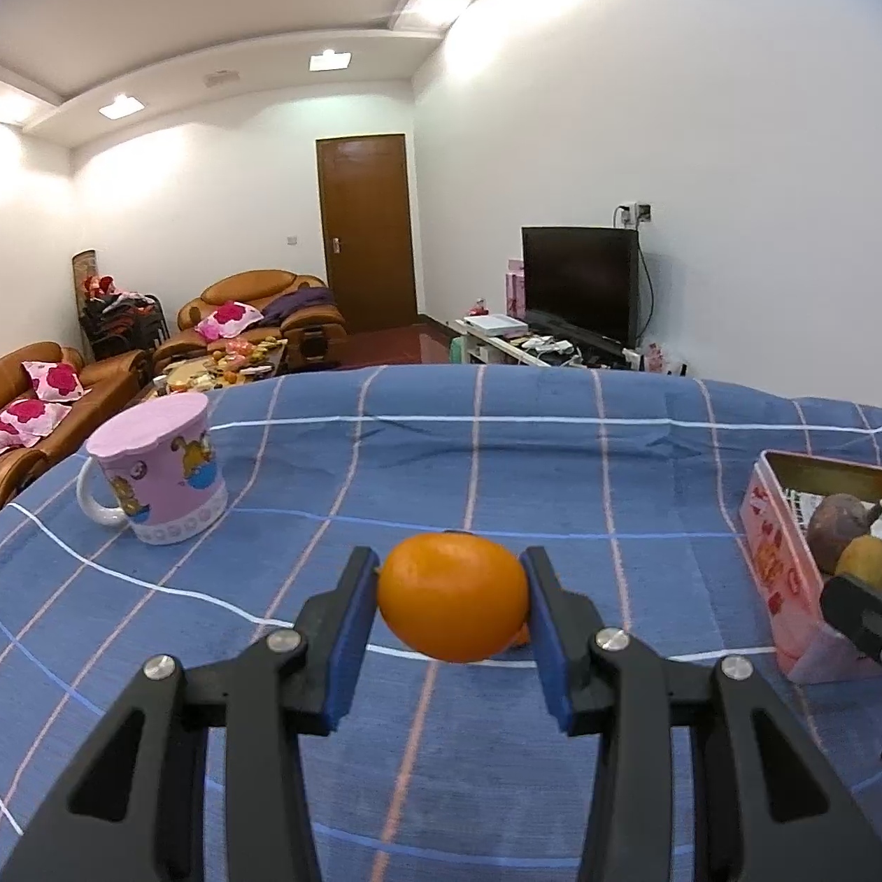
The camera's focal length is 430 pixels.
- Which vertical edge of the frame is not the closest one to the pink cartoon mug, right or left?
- Right.
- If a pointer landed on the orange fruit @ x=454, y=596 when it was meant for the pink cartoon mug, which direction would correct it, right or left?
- Left.
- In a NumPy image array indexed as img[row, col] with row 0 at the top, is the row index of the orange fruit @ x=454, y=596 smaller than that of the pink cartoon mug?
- No.
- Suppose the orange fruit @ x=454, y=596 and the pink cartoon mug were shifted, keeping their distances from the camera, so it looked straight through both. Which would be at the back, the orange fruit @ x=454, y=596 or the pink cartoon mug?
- The pink cartoon mug.
